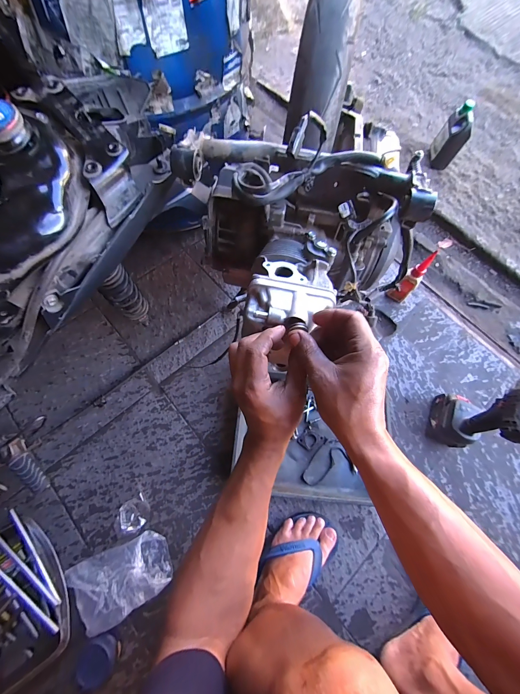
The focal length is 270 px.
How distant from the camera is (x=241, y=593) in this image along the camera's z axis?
11.51 inches

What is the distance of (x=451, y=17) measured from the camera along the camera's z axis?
1399 mm

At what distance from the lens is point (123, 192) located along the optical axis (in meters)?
0.38

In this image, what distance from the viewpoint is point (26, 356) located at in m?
0.40

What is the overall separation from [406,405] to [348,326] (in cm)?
53.9

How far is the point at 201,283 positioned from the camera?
0.79m

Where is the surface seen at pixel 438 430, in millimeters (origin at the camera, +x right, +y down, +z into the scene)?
(418, 195, 632)

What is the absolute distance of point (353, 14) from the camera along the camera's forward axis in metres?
0.41

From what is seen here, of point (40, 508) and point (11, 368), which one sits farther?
point (40, 508)

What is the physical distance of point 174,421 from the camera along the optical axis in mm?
651

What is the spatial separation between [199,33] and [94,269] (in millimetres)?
502

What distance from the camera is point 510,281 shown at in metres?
0.90

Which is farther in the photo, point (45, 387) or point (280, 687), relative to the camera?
point (45, 387)

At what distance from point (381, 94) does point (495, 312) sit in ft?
3.54

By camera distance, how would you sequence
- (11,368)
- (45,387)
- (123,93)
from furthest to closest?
(45,387), (123,93), (11,368)

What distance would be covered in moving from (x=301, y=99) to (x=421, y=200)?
0.28m

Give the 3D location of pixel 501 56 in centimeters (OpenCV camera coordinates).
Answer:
(117.7, -141.7, 131.6)

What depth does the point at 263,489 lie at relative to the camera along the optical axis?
30.7 centimetres

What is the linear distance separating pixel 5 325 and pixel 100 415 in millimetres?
360

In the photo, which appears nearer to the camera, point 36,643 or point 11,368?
point 11,368

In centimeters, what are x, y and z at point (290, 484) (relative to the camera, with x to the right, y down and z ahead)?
(6.8, 31.1, 60.8)

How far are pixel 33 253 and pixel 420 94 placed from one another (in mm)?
1681

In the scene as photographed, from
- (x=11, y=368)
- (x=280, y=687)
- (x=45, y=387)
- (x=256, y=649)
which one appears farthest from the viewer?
(x=45, y=387)
